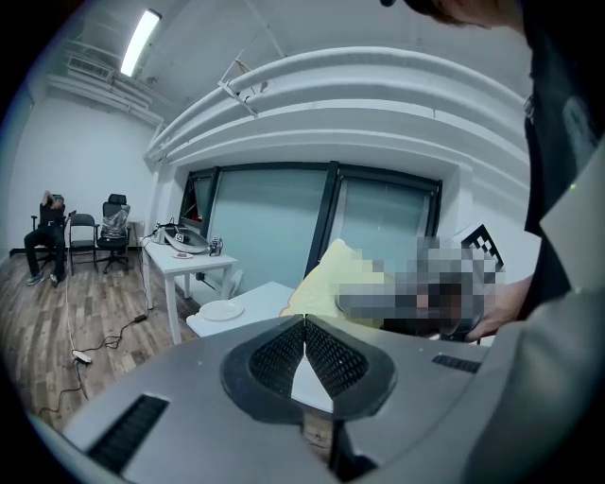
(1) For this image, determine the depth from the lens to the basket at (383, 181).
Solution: I can't see the basket here.
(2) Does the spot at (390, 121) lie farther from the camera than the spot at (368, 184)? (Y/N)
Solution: N
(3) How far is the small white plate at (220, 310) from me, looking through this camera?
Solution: Around 19 inches
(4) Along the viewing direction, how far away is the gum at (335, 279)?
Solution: I can't find the gum in this picture.
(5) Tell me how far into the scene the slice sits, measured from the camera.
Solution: Around 6 inches
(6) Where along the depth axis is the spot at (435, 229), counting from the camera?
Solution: Around 34 inches
